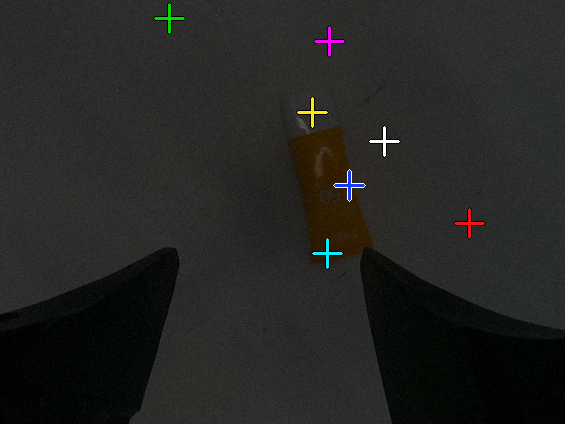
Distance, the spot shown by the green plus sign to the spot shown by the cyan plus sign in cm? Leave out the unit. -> 18.7
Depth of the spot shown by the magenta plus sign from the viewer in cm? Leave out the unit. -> 22.8
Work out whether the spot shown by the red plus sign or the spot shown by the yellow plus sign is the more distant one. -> spot shown by the red plus sign
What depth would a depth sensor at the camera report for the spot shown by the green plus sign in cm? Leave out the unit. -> 22.2
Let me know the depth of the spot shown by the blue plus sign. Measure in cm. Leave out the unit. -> 22.8
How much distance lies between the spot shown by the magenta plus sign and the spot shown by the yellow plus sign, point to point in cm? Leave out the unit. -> 5.3
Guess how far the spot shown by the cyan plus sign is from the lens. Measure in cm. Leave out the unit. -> 24.2
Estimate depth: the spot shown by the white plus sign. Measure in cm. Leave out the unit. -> 24.0
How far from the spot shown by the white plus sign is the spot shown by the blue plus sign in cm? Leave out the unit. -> 4.4
